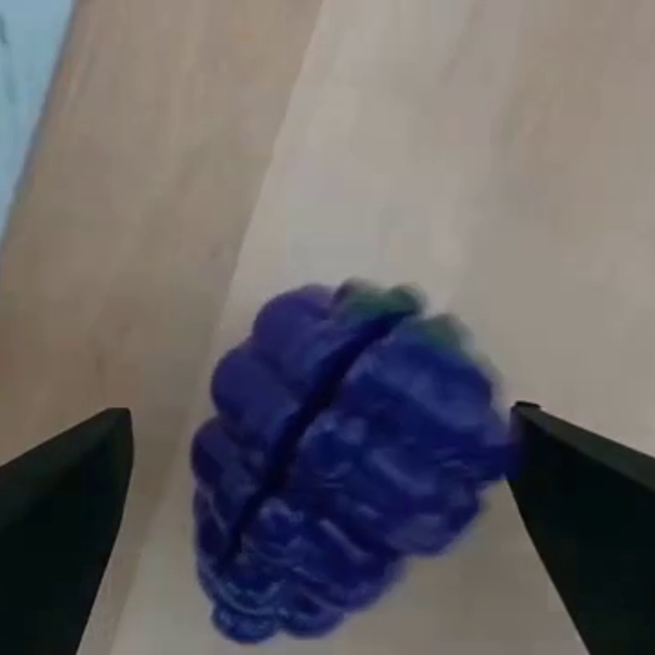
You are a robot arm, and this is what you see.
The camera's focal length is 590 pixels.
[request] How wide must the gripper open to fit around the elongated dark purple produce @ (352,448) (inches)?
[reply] roughly 2.3 inches
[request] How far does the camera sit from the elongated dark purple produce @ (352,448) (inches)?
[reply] roughly 3.5 inches
